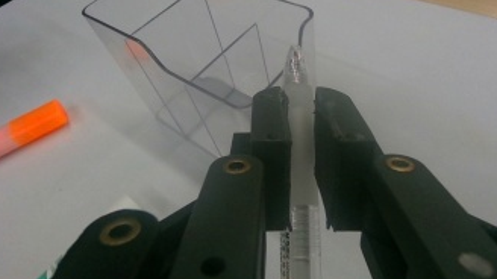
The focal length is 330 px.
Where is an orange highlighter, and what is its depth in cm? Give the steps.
Position in the image: (31, 126)
Opposite edges: (0, 127), (12, 150)
Size in pixels = √((12 - 0)² + (150 - 127)²) = 26 px
Real size ≈ 2.1 cm
Depth = focal length · real size / size in pixels = 330 · 2.1 / 26 = 26.7 cm
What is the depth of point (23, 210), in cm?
23.1
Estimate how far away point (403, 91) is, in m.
0.253
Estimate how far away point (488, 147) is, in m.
0.215
